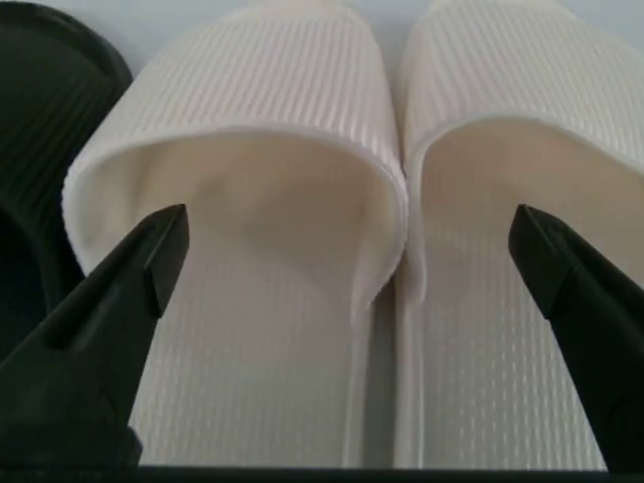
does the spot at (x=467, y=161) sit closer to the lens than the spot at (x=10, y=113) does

no

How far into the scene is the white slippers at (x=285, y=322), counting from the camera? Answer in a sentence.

The depth is 6.2 in.

